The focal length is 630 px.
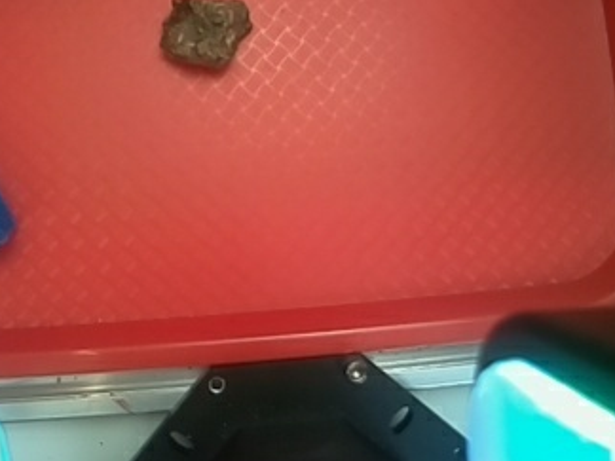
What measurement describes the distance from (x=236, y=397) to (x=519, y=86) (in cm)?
18.5

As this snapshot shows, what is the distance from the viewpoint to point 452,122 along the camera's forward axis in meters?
0.282

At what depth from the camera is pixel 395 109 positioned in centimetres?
27.9

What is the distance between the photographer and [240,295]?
27.7 cm

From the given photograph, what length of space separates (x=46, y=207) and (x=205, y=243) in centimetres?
7.2

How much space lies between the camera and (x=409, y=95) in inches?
11.00

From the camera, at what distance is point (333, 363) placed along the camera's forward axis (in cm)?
27.2

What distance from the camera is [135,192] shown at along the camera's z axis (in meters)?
0.270

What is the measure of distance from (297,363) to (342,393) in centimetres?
2.2

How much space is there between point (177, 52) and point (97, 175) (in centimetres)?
6.5

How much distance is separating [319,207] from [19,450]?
0.576 ft

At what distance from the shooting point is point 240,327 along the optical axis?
0.272 meters

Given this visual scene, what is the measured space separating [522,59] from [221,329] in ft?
0.592

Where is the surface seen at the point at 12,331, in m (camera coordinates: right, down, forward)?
(-0.129, 0.045, 0.268)

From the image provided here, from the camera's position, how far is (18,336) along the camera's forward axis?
0.875 feet

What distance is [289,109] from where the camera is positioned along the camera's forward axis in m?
0.274

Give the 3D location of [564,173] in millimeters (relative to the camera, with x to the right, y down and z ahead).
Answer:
(116, -25, 289)

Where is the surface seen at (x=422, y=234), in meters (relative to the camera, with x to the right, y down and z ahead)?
(0.050, 0.002, 0.283)
